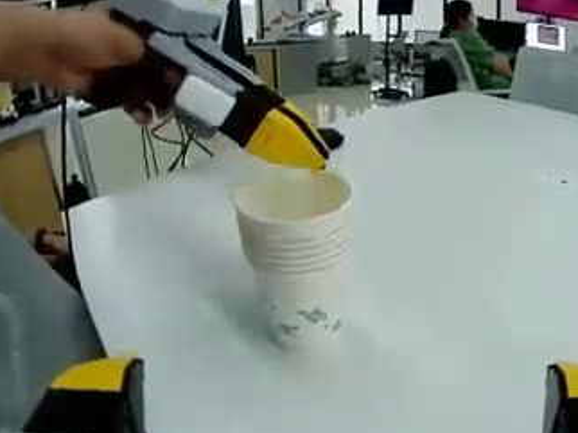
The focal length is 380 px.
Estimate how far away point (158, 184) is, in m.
0.550
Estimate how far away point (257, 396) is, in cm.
21.8
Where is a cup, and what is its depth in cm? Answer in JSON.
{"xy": [280, 236], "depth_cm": 19.4}
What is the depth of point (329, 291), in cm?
22.2
